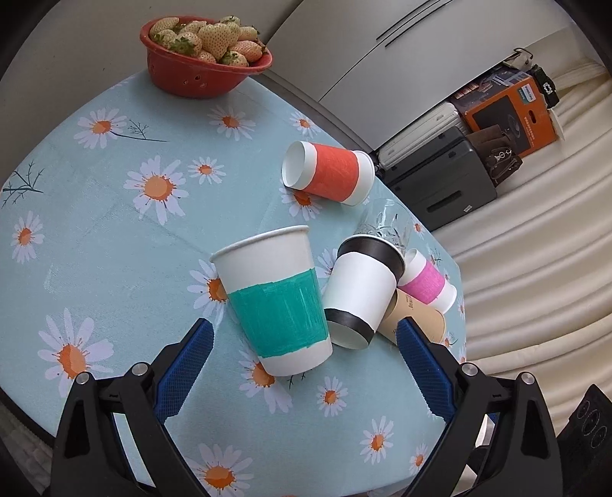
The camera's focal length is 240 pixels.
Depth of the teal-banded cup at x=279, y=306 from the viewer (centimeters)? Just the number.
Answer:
13.8
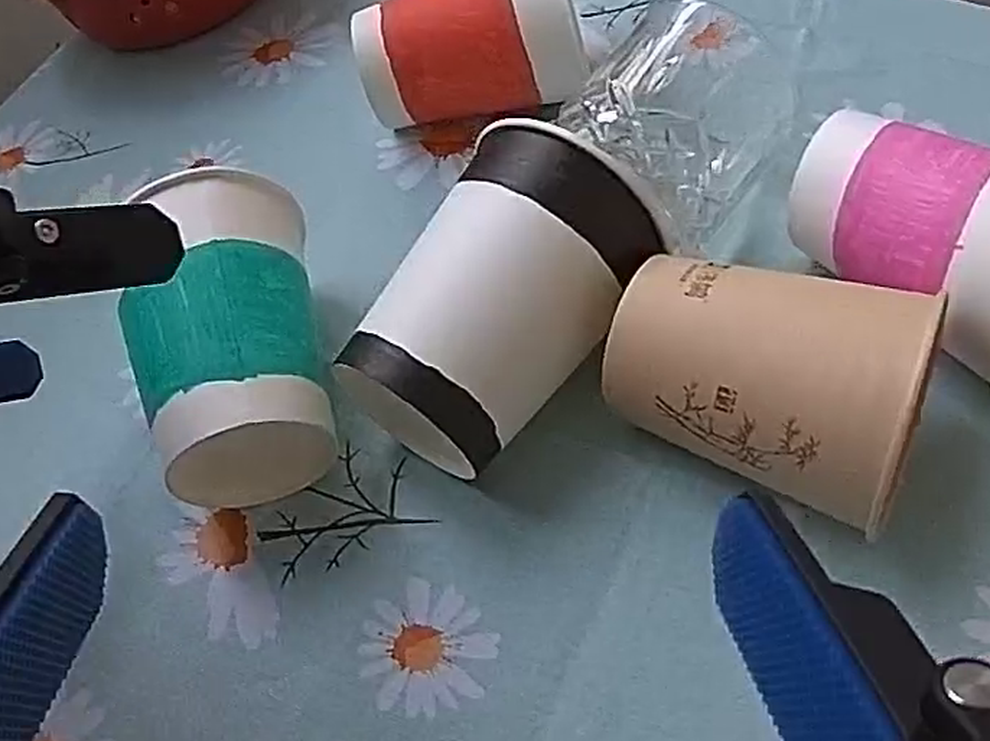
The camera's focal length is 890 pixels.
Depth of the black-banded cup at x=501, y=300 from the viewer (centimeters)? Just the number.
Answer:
24.3
